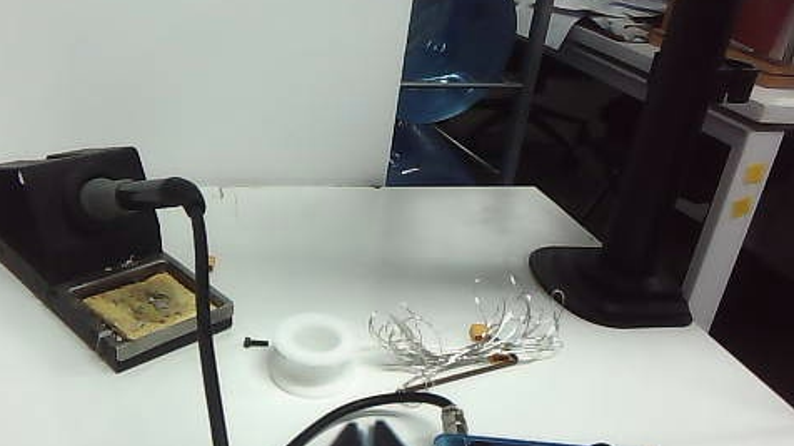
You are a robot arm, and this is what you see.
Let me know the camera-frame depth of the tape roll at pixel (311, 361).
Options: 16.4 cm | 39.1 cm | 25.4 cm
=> 39.1 cm
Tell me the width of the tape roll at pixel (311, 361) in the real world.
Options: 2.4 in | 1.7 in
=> 1.7 in
